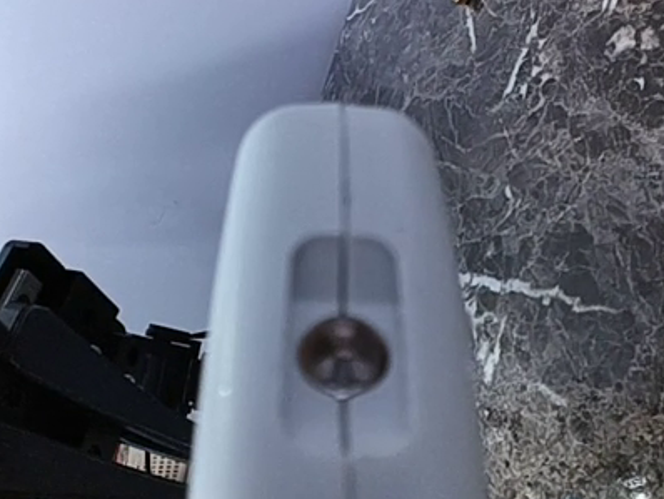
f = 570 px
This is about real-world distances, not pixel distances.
Question: Between the spot at (x=77, y=394) and the spot at (x=197, y=271), how far is it?
Answer: Close to 24.3 inches.

Question: For the log: distance between the spot at (x=472, y=232) and the spot at (x=392, y=82)?
Answer: About 7.7 inches, straight-line.

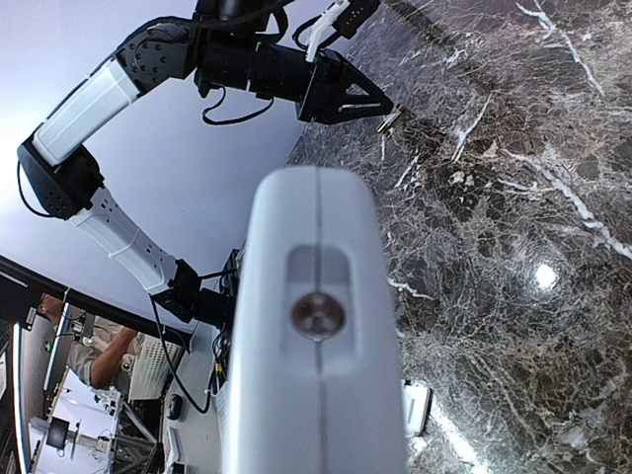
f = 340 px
Question: Between the remote at (x=417, y=408) and the spot at (x=289, y=97), how far is it?
Answer: Close to 11.9 inches.

Question: For the log: distance between the spot at (x=178, y=116) and the spot at (x=95, y=442)?
Answer: About 123.9 inches, straight-line.

